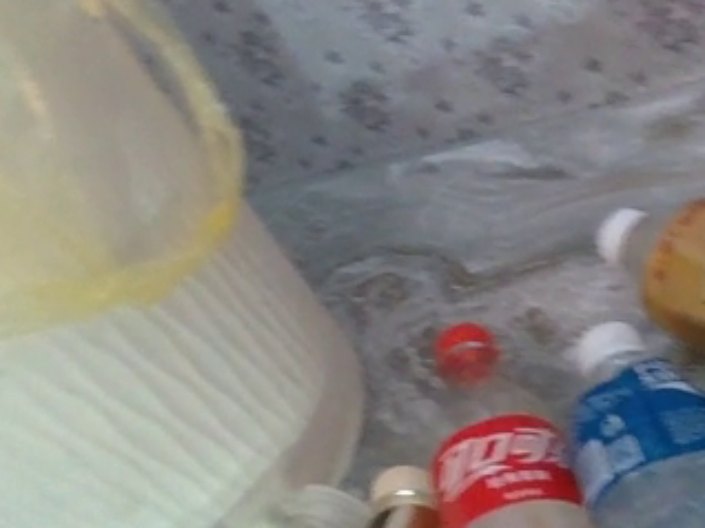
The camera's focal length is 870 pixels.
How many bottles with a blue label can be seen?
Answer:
There is one.
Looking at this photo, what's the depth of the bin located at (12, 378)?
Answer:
Approx. 32.8 centimeters.
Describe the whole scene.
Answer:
A large pale ribbed bin with a yellowish plastic bag over its rim fills the left side. Several plastic drink bottles are gathered at the lower right, on a grey marbled surface. Behind them is a pale backdrop with a dark floral pattern.
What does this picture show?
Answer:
It shows a bagged, ribbed bin beside a group of plastic drink bottles on a grey marbled surface.
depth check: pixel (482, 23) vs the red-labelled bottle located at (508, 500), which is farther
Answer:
Pixel (482, 23).
